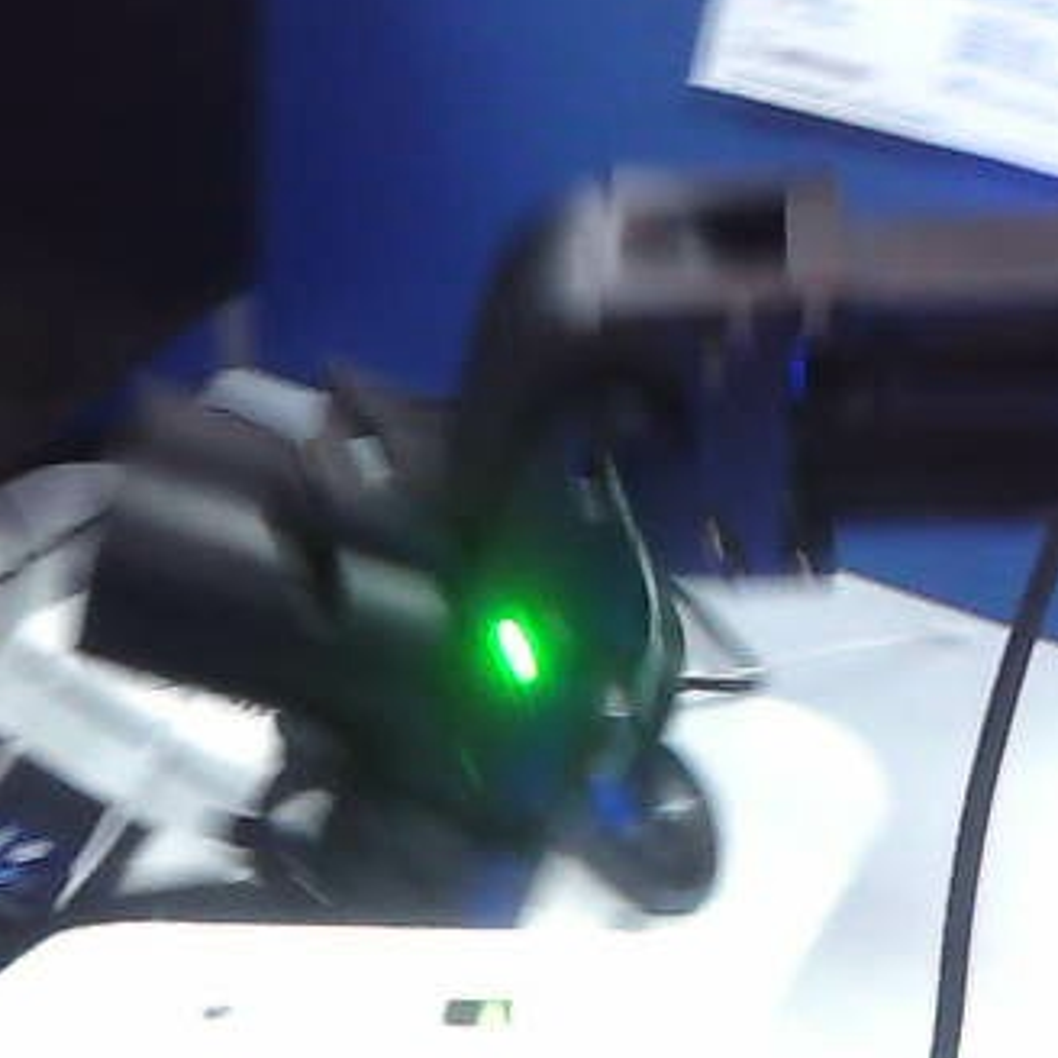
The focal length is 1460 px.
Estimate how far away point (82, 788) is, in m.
0.589
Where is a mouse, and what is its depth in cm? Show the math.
Pixel: (659, 859)
Endpoints: (603, 875), (709, 801)
Span in pixels = sqrt((709 - 603)^2 + (875 - 801)^2) = 129 px
Physical span ≈ 5.2 cm
Depth = focal length * physical span / span in pixels = 1460 * 5.2 / 129 = 58.9 cm
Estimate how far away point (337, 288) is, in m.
0.852
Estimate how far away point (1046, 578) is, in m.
0.267
